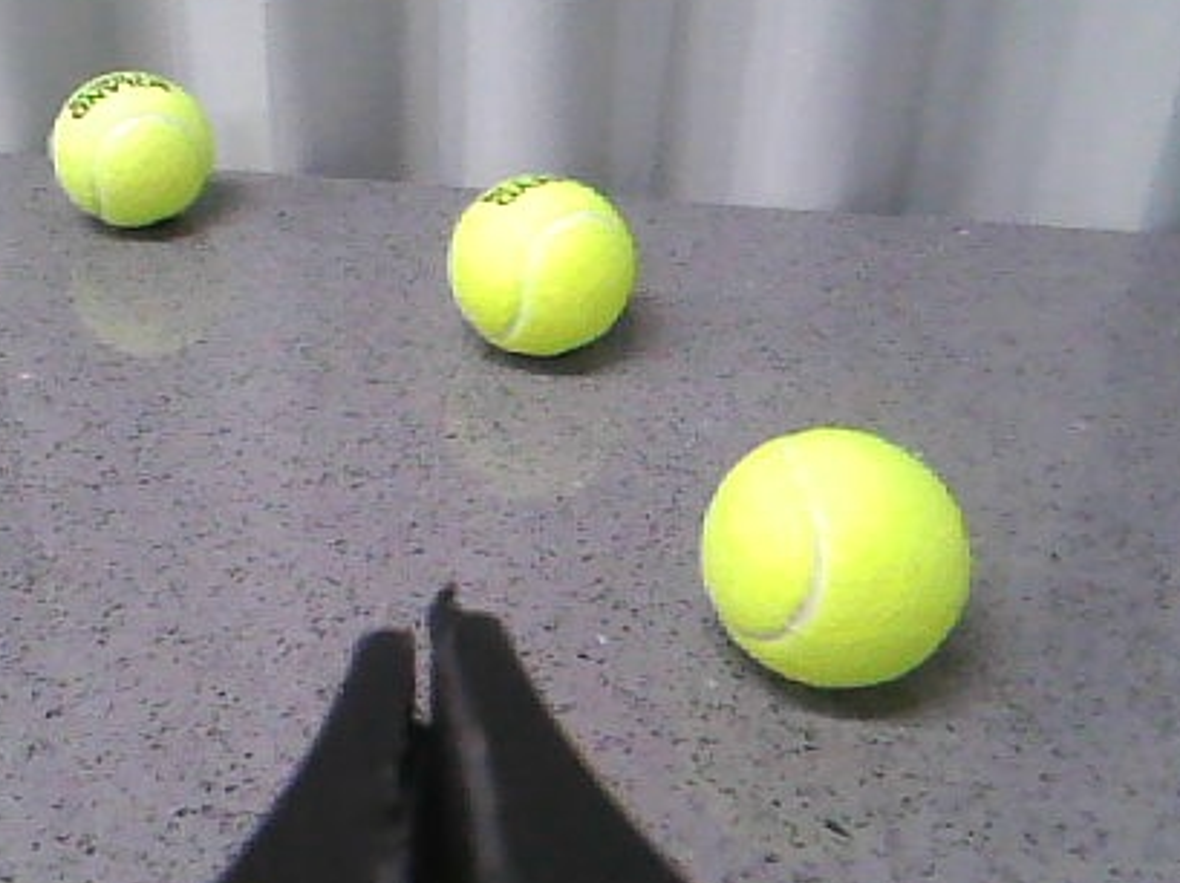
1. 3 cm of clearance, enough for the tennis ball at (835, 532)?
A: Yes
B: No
B: No
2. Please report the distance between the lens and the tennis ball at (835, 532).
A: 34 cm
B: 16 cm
A: 34 cm
